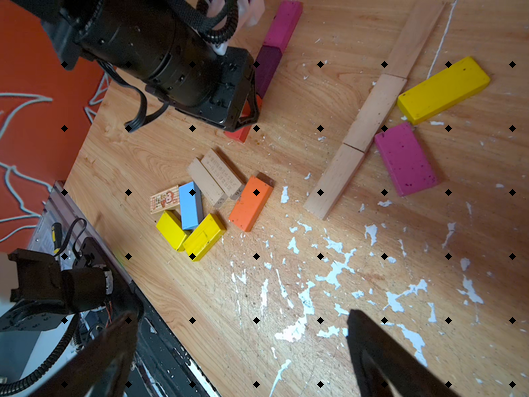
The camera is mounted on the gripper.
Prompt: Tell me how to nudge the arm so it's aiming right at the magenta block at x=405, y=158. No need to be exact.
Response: Right: 15 centimeters / up: 2 centimeters.

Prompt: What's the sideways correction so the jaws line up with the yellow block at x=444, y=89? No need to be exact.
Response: Right: 18 centimeters.

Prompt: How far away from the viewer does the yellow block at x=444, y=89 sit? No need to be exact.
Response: 20 centimeters.

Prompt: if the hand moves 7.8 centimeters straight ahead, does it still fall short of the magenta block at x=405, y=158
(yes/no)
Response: Yes.

